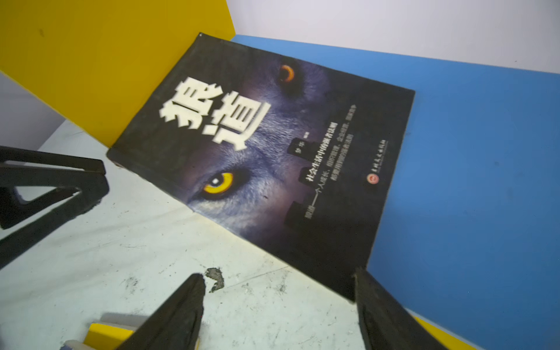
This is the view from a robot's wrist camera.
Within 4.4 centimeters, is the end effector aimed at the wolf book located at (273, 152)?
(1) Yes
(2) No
1
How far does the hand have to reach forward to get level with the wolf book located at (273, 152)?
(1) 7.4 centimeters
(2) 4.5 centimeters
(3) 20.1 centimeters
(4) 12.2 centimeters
1
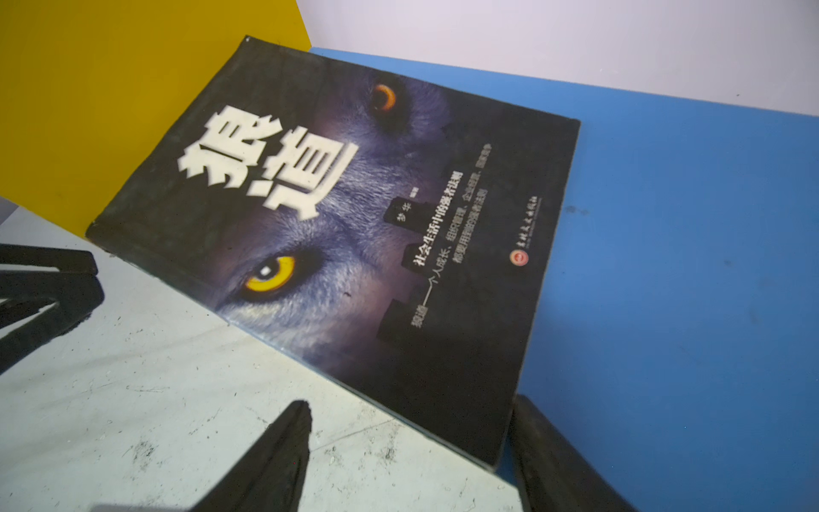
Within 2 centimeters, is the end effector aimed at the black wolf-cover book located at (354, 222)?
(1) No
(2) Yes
1
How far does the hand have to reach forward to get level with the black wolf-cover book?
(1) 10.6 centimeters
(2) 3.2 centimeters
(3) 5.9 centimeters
3
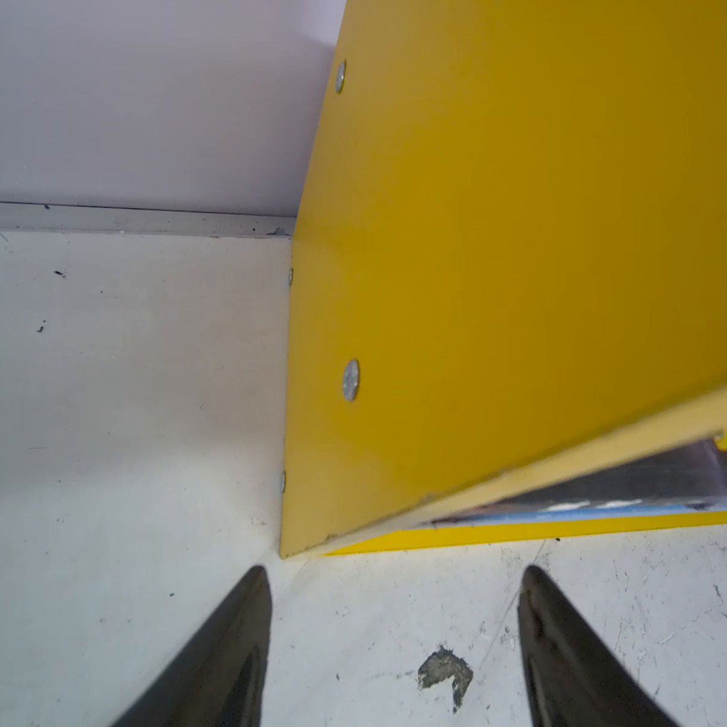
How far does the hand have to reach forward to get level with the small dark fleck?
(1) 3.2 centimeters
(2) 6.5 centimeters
2
